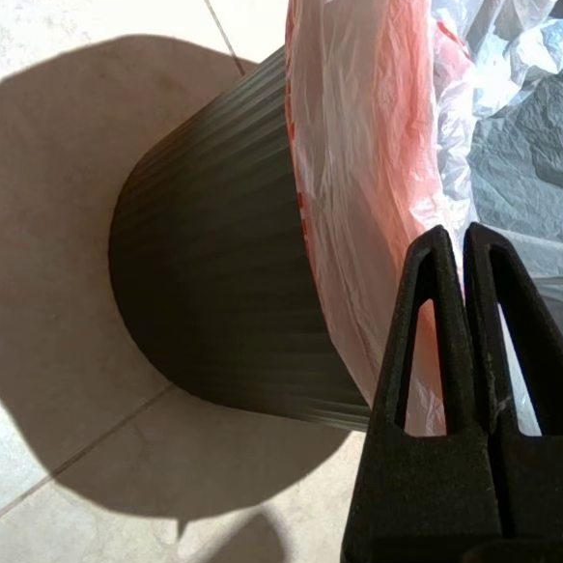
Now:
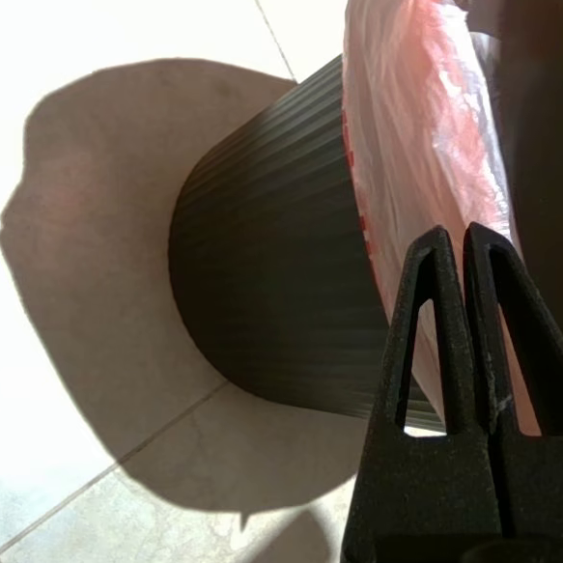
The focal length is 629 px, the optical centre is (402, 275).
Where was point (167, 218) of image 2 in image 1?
[106, 217]
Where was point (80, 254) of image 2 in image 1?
[11, 256]
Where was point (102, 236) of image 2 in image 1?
[35, 237]
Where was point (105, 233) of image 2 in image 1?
[38, 234]
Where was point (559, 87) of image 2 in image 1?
moved
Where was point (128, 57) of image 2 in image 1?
[62, 48]
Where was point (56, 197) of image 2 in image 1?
out of view
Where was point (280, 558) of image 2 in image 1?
out of view
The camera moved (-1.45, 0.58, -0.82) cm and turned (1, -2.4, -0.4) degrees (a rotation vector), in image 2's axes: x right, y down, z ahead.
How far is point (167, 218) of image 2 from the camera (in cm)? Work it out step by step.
In image 1: (106, 217)
Lens distortion: small
With the camera's turn undone = (106, 217) rotated by (-1, 2.4, 0.4) degrees = (138, 227)
Disparity in x = 138 - 167 = -29 px
Pixels from centre = 138 - 402 = -264 px
Depth = (focal length * move right - pixels from centre * move ahead) / disparity = (629 * (-1.45) - (-264) * (-0.82)) / (-29) = (-912.05 - 216.48) / (-29) = -1128.53 / (-29) = 38.9 cm
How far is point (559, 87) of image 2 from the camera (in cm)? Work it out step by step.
In image 1: it moved, so can't triangulate
Depth ≈ 15.3 cm
